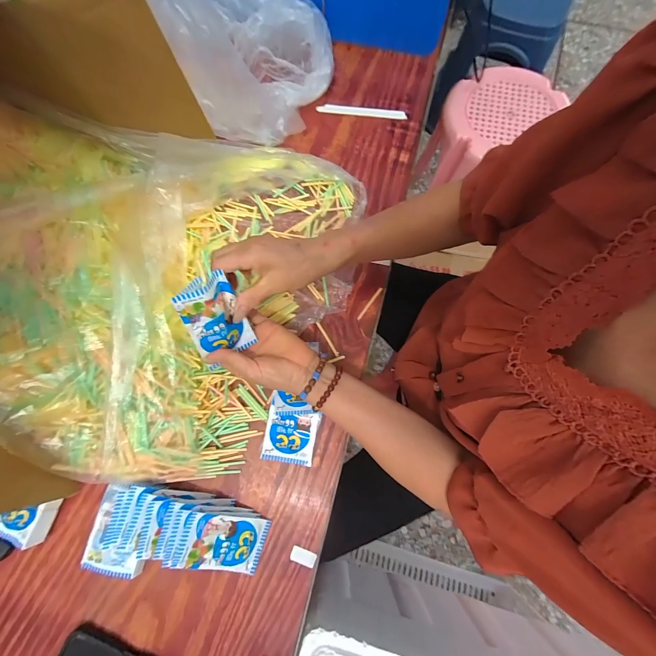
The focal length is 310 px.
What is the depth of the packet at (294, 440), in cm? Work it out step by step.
Opposite edges: (295, 414), (287, 463)
Physical size ~ 7.0 cm
Size in pixels = sqrt((295 - 287)**2 + (463 - 414)**2) = 50 px
Distance = focal length * physical size / size in pixels = 310 * 7.0 / 50 = 43.4 cm
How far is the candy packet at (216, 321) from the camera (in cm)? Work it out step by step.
Opposite edges: (198, 277), (235, 351)
Physical size ~ 9.2 cm
Size in pixels = sqrt((235 - 198)**2 + (351 - 277)**2) = 83 px
Distance = focal length * physical size / size in pixels = 310 * 9.2 / 83 = 34.4 cm
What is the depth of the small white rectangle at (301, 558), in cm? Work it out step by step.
Opposite edges: (290, 552), (315, 562)
Physical size ~ 3.6 cm
Size in pixels = sqrt((315 - 290)**2 + (562 - 552)**2) = 27 px
Distance = focal length * physical size / size in pixels = 310 * 3.6 / 27 = 41.3 cm
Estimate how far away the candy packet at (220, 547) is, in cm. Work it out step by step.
Opposite edges: (174, 553), (258, 560)
Physical size ~ 10.6 cm
Size in pixels = sqrt((258 - 174)**2 + (560 - 553)**2) = 84 px
Distance = focal length * physical size / size in pixels = 310 * 10.6 / 84 = 39.1 cm
